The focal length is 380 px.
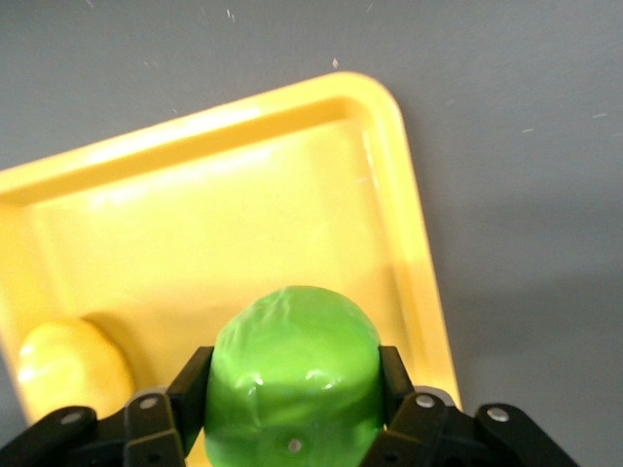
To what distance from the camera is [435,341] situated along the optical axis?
24.3 cm

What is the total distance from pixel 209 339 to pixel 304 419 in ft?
0.588

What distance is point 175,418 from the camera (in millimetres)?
116

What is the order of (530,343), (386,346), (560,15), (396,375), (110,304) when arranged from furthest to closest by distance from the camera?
(110,304) → (530,343) → (560,15) → (386,346) → (396,375)

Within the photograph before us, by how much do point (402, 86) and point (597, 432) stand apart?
0.903ft

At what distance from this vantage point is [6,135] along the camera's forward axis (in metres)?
0.273

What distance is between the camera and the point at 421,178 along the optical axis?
0.247m

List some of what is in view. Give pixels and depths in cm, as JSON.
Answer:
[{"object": "tray", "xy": [224, 224], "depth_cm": 26.4}, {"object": "potato", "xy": [70, 368], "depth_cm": 25.8}, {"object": "apple", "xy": [294, 379], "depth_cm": 12.0}]

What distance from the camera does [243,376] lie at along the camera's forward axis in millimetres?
122

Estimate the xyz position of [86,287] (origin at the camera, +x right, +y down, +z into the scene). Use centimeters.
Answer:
(-17.4, 4.0, 28.5)

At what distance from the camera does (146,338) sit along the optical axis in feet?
0.940

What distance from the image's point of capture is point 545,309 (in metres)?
0.253

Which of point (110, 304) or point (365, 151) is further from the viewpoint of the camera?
point (110, 304)

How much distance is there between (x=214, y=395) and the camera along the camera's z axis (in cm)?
12.9

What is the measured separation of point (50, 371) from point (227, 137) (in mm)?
201

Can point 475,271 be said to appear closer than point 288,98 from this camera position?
No

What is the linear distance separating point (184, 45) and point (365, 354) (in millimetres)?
230

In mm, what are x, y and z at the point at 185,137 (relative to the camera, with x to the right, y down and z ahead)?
(-80, -61, 235)
